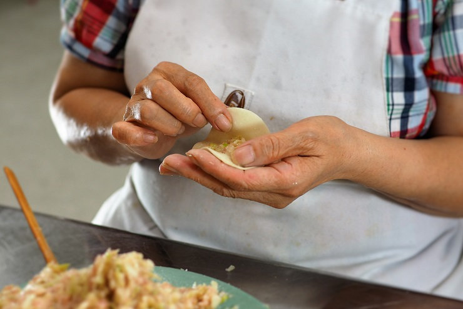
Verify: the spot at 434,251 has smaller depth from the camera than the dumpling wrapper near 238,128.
No
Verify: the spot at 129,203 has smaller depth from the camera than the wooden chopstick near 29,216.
No
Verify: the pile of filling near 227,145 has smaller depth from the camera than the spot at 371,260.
Yes
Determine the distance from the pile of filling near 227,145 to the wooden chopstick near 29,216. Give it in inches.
~7.4 inches
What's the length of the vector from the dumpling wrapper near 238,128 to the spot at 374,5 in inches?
~7.3 inches
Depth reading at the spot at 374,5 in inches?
~29.8 inches
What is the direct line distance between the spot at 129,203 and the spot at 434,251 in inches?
~12.7 inches
